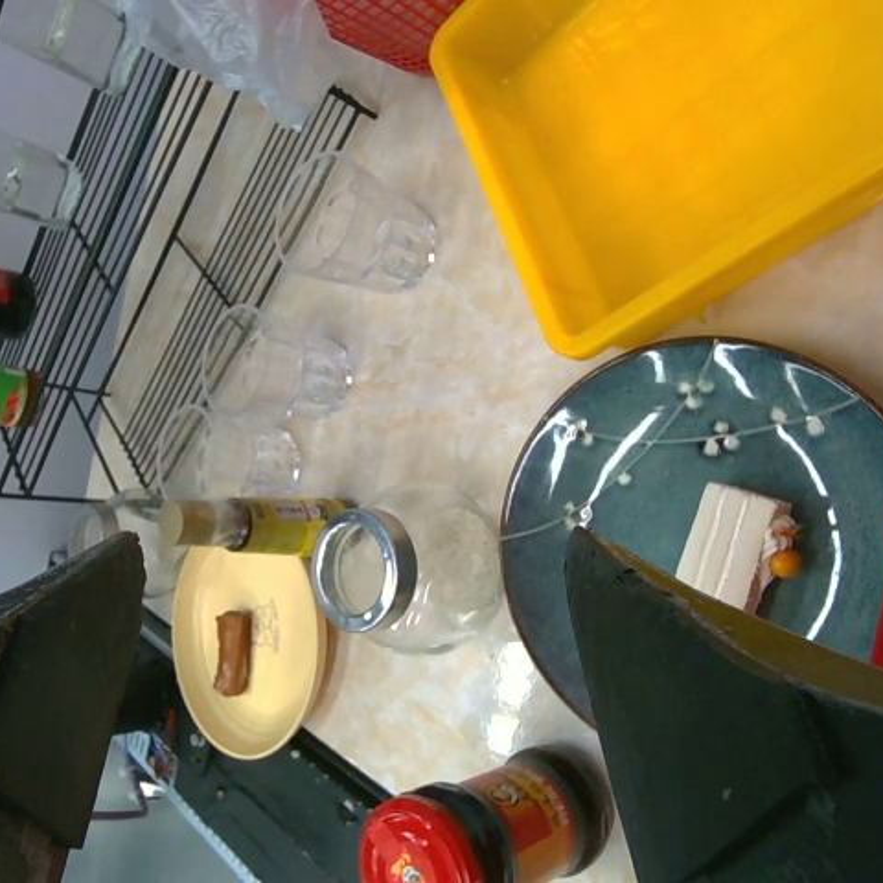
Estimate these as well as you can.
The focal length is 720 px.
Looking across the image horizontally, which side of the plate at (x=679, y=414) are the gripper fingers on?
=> Left
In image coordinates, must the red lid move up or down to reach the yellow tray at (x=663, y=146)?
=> Up
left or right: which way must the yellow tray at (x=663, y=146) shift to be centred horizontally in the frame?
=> Left
